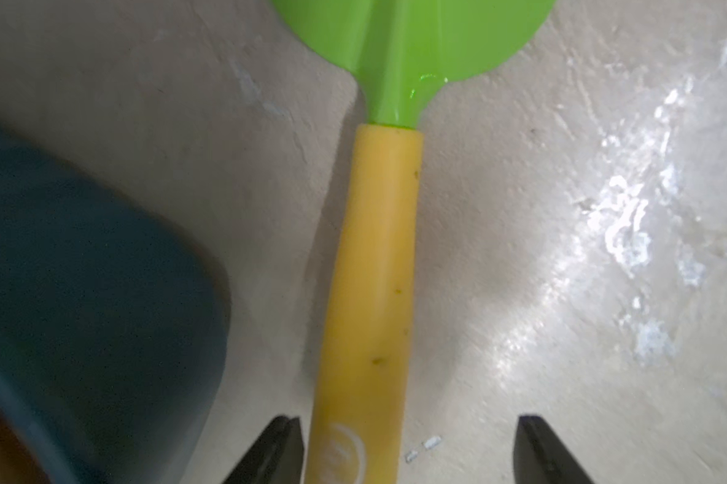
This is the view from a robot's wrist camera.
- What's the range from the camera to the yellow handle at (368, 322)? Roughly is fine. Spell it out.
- Ten centimetres
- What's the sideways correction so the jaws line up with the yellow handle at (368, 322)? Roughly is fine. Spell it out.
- Left by one centimetre
